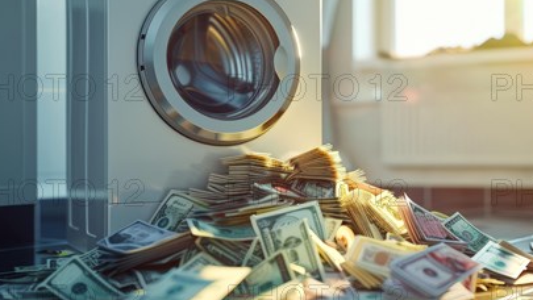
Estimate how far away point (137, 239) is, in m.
1.864
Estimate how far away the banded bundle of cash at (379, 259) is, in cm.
169.2
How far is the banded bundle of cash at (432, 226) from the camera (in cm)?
209.6
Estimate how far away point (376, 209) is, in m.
2.098
